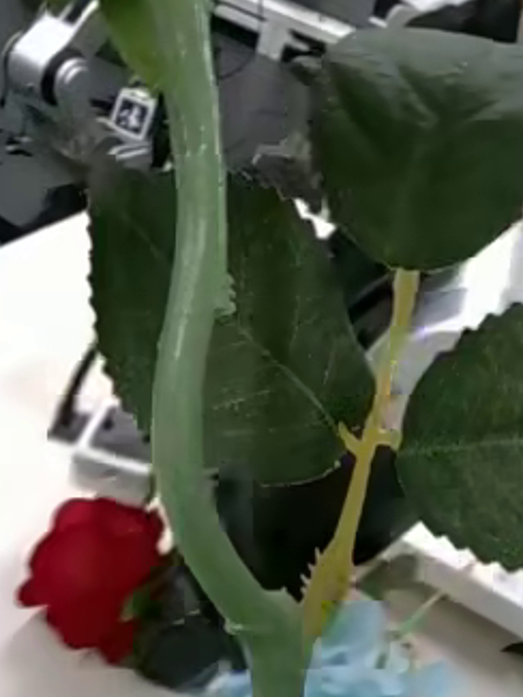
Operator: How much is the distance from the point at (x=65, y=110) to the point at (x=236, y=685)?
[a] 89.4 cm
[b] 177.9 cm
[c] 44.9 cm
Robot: [b] 177.9 cm
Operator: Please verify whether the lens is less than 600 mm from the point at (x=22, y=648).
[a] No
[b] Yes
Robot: [b] Yes
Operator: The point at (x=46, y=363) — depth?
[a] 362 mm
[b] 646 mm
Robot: [b] 646 mm
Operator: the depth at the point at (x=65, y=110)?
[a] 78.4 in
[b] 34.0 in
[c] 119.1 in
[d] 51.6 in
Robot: [a] 78.4 in
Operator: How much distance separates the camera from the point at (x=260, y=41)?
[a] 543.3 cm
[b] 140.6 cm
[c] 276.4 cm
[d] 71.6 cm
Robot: [a] 543.3 cm
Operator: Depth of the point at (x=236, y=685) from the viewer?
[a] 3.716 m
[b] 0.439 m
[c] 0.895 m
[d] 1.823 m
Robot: [b] 0.439 m
